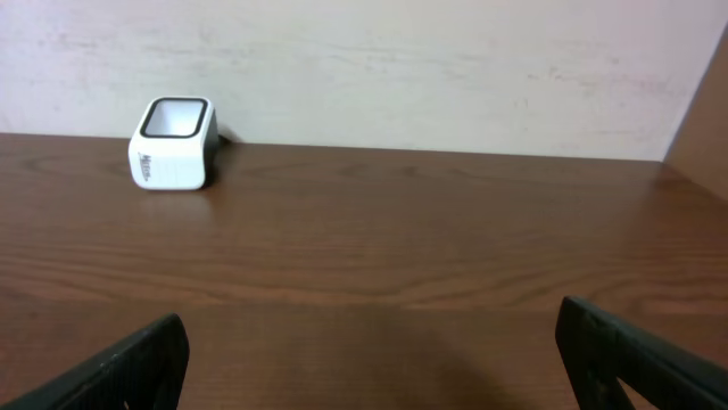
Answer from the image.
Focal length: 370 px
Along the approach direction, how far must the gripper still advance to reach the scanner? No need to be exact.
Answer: 361 millimetres.
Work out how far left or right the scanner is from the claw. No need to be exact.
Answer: Something like 227 millimetres to the left.
